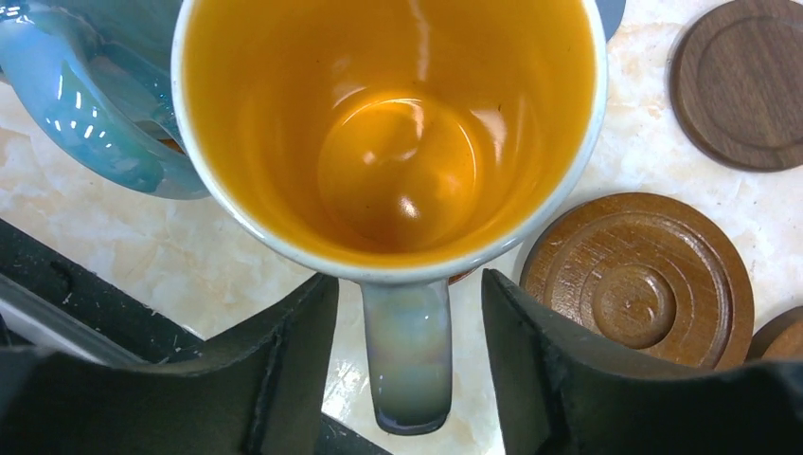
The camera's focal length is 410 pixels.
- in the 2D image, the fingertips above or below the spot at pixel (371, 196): Below
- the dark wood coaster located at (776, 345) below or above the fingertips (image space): Below
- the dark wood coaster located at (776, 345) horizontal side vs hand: Right
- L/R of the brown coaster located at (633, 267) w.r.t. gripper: Right
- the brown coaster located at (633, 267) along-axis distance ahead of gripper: 3 centimeters
